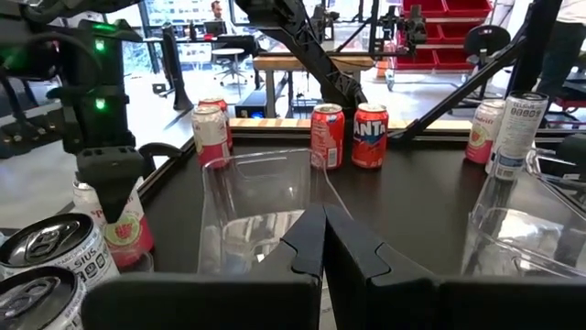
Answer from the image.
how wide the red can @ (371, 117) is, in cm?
Around 6.4 cm across.
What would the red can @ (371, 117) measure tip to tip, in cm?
My estimate is 12.6 cm.
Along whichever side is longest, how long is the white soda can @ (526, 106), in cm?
Looks like 16.0 cm.
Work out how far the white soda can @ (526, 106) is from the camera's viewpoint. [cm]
49.2 cm from the camera.
